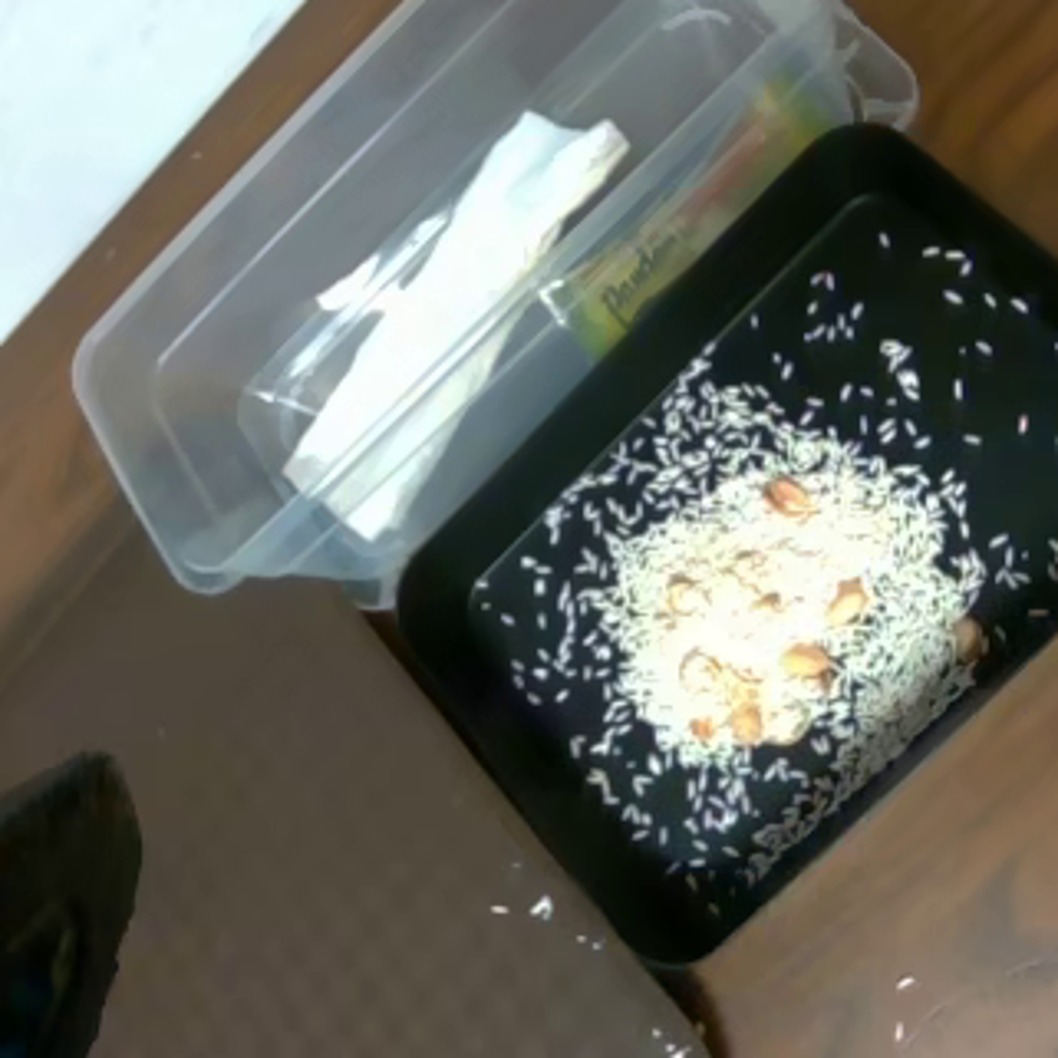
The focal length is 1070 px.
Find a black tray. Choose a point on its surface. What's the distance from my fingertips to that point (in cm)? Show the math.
Where the fingertips would meet: at (647, 853), depth: about 9.5 cm
Black tray: at (868, 205), depth: about 42.7 cm
Ahead = object depth - fingertip depth = 42.7 - 9.5 = 33.2 cm
Right of the fingertips: about 8.8 cm
Down from the fingertips: about -13.6 cm
Distance = sqrt(ahead^2 + right^2 + down^2) = sqrt(33.2^2 + 8.8^2 + (-13.6)^2) = 36.9 cm
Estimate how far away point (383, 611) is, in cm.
47.3
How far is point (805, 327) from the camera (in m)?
0.427
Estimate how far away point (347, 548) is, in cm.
45.6
